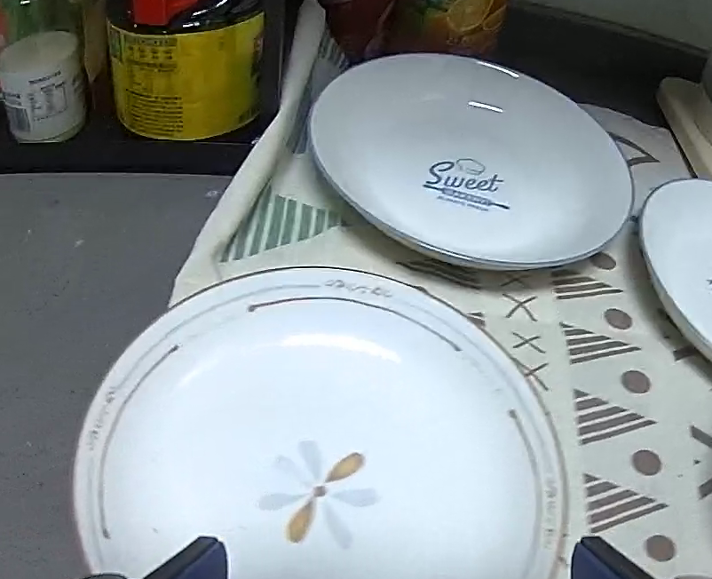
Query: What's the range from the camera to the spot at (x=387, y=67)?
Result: 441 mm
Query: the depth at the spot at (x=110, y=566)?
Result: 228 mm
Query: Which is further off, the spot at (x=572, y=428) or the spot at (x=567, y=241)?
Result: the spot at (x=567, y=241)
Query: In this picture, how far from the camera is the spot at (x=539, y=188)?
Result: 426 mm
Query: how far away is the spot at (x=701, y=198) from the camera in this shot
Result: 418 mm
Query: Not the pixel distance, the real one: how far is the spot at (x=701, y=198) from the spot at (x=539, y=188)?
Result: 120 mm
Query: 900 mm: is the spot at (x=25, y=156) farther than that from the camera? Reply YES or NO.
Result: NO
